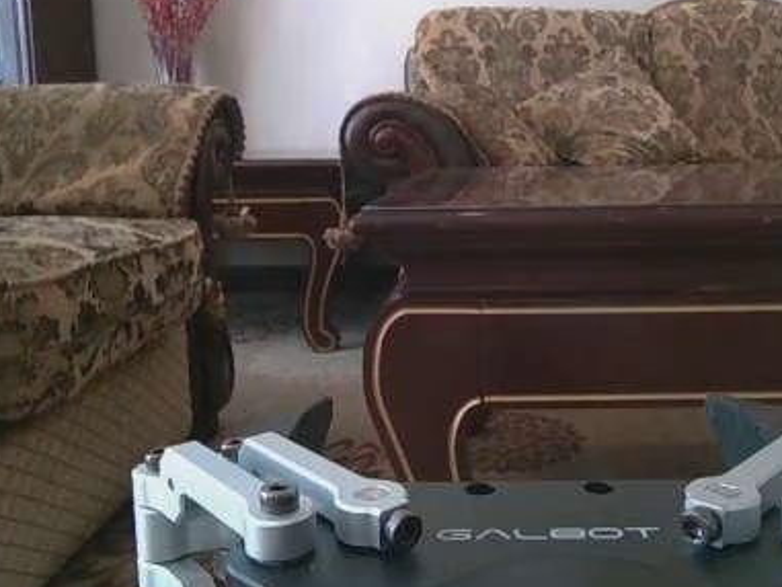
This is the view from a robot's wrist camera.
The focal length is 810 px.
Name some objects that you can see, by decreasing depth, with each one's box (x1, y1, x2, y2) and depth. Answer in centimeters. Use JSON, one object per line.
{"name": "glass vase", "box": [150, 35, 193, 84], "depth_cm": 260.9}
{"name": "patterned throw pillow", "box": [517, 60, 696, 166], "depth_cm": 227.4}
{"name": "wooden side table", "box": [216, 154, 345, 351], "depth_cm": 202.2}

